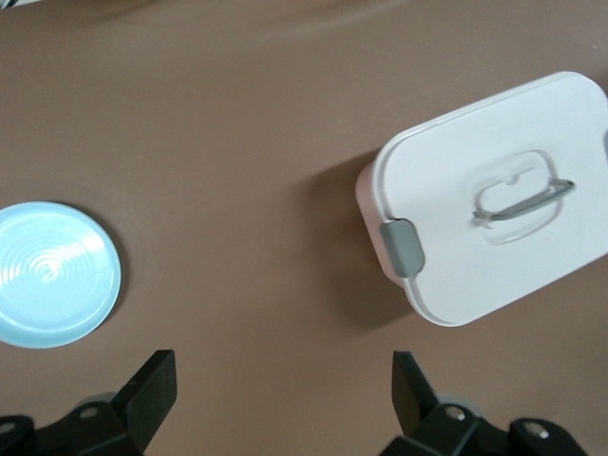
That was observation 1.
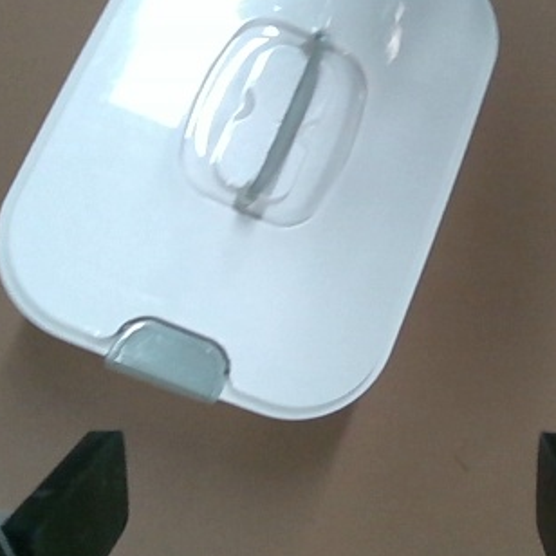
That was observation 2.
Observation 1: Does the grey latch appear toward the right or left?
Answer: right
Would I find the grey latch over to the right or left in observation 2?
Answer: left
